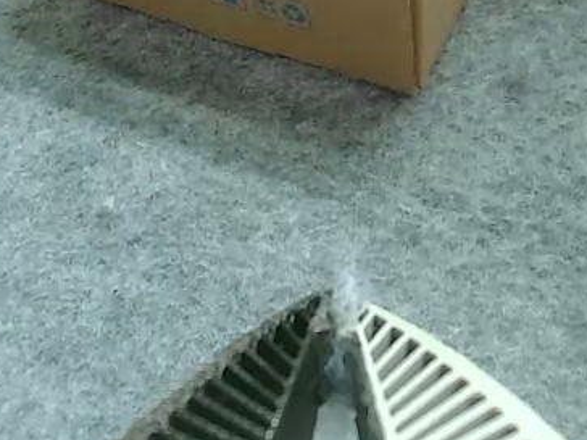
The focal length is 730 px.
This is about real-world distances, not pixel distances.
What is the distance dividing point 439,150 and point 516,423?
13.1 cm

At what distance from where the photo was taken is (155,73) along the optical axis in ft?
0.811

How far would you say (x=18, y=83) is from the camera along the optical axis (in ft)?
0.831

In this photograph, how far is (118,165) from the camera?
23.2cm

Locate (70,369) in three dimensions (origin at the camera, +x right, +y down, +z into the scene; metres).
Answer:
(-0.059, 0.040, 0.203)

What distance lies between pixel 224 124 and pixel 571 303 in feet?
0.385

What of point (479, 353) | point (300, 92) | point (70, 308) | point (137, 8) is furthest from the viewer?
point (137, 8)

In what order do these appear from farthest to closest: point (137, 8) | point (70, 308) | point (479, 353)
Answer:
point (137, 8) → point (70, 308) → point (479, 353)

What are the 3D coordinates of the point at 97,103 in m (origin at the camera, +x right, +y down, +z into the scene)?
(-0.064, -0.038, 0.244)

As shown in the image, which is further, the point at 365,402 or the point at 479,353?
the point at 479,353

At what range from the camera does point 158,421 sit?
99 millimetres

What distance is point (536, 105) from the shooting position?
0.720 ft

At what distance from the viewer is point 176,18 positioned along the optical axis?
0.828 ft

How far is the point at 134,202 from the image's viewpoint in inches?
8.84

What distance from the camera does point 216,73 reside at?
0.243 metres

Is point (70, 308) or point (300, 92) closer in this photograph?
point (70, 308)

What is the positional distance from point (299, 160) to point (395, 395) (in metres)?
0.125

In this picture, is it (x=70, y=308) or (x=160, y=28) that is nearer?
(x=70, y=308)

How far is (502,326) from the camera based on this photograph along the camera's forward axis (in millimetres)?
189

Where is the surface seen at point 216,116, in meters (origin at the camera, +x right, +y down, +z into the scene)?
(-0.024, -0.033, 0.235)

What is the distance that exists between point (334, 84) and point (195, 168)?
52mm

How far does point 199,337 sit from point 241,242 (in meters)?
0.030

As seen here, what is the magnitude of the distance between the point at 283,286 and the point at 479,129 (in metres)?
0.077
